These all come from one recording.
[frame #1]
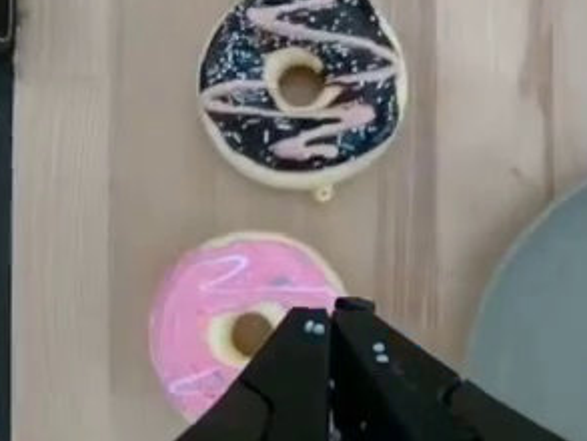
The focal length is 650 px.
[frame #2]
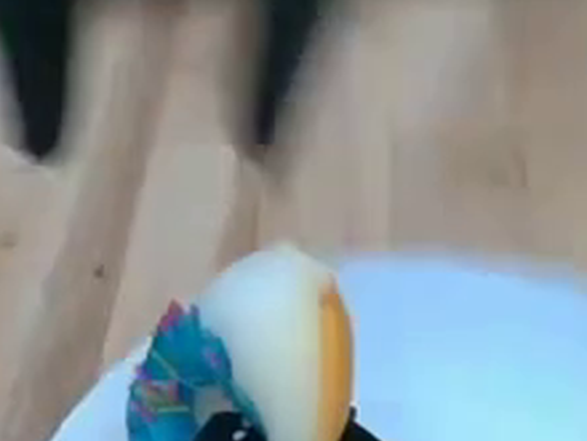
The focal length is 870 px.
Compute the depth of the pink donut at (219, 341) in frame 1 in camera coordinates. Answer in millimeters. 249 mm.
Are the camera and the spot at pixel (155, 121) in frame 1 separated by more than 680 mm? no
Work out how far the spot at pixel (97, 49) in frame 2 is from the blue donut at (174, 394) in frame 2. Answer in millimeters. Looks like 327 mm.
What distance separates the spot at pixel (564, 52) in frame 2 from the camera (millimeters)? Around 376 mm.
